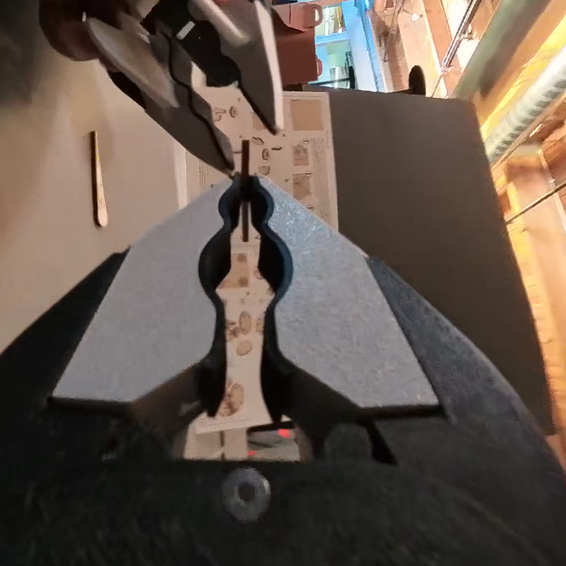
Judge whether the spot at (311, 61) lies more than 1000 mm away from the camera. yes
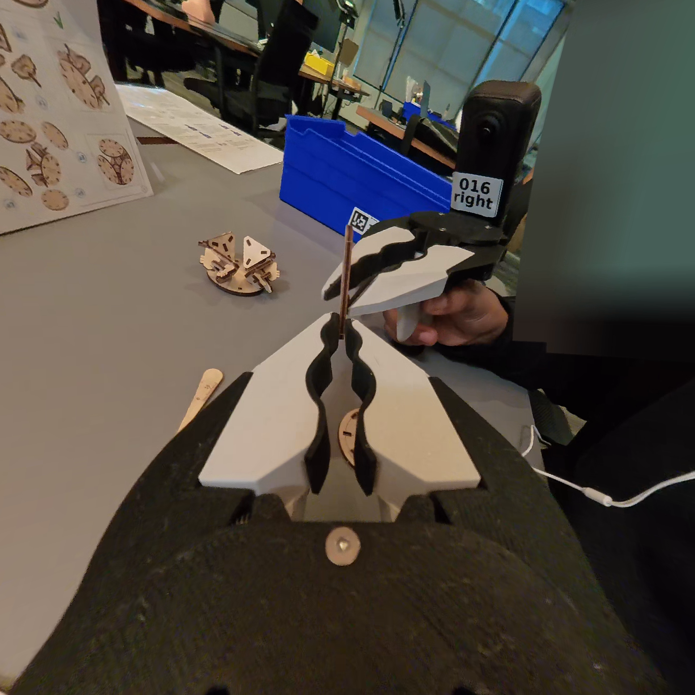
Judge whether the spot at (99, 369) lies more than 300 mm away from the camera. no
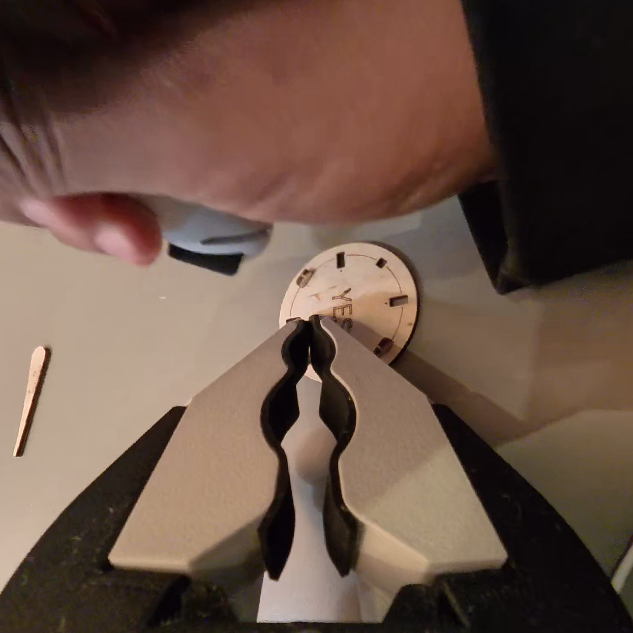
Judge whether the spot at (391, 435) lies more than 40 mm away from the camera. yes
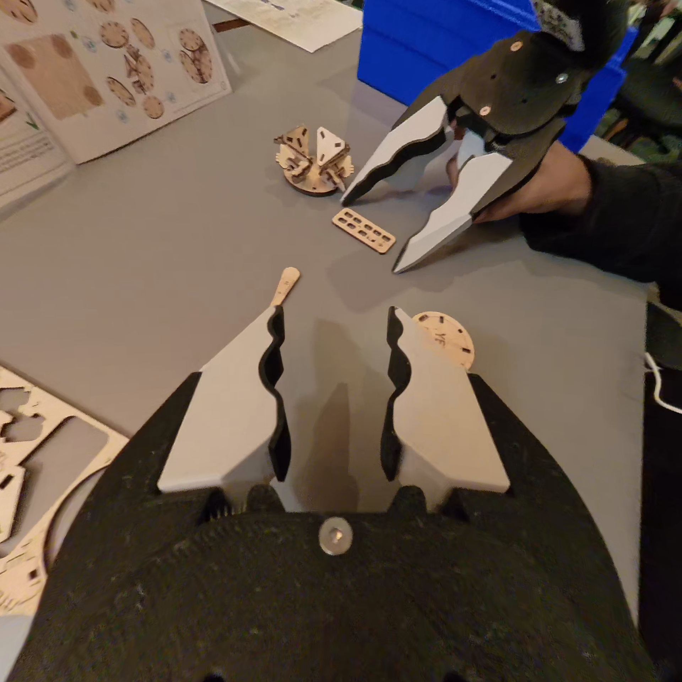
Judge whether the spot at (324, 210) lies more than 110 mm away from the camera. yes
